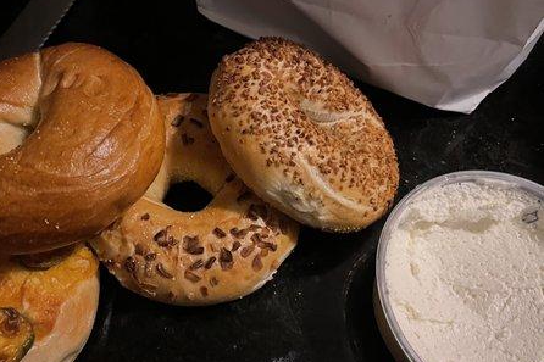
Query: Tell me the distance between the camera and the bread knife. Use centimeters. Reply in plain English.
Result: The depth is 63.9cm.
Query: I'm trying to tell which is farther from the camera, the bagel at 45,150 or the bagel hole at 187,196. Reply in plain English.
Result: the bagel hole
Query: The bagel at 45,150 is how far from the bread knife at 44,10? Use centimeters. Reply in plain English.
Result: ~17.4cm
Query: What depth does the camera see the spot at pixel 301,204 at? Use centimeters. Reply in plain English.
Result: Estimated at 51.7cm.
